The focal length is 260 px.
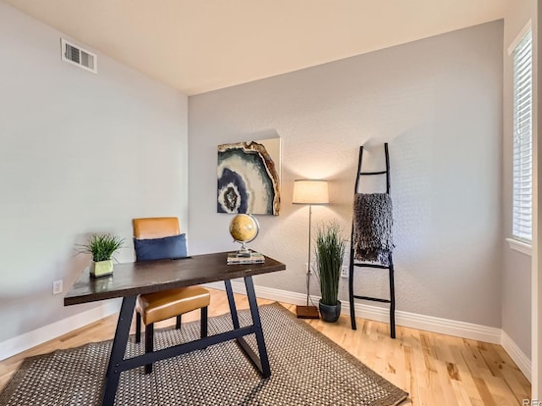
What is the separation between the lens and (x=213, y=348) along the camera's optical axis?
1.97 metres

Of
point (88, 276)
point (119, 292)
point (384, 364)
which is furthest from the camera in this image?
point (384, 364)

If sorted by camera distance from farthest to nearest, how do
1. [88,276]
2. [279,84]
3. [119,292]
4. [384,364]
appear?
[279,84] → [384,364] → [88,276] → [119,292]

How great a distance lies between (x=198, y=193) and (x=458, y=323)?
3.10 meters

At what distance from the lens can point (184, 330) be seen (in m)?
2.23

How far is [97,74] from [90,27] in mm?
425

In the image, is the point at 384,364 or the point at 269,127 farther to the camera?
the point at 269,127

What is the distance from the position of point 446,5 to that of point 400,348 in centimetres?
261

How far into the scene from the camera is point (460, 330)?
214 centimetres

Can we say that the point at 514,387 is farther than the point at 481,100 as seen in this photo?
No

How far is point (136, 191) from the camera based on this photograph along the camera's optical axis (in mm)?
2886

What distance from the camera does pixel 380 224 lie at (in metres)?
2.18

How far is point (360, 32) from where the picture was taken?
2.20m

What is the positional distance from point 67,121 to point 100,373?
2039 millimetres

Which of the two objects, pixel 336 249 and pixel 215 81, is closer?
pixel 336 249

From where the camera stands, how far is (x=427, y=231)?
2.26 m

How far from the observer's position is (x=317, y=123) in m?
2.73

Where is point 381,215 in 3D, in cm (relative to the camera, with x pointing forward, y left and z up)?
(219, -94, -10)

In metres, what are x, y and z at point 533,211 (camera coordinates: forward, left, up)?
(1.01, -1.04, -0.03)

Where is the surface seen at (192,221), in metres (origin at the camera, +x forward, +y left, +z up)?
(3.52, 1.07, -0.25)

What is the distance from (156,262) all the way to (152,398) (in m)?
0.79

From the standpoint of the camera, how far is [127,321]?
1361 millimetres

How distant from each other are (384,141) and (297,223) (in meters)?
1.21
